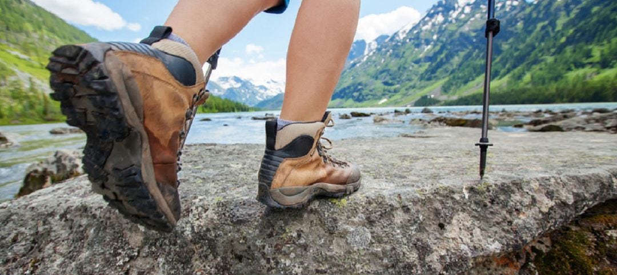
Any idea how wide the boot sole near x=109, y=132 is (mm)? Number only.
85

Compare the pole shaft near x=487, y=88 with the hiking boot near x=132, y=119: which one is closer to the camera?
hiking boot

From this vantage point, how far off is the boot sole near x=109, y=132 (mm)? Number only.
484

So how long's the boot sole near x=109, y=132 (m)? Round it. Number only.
0.29

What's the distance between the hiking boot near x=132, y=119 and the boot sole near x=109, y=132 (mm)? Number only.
35

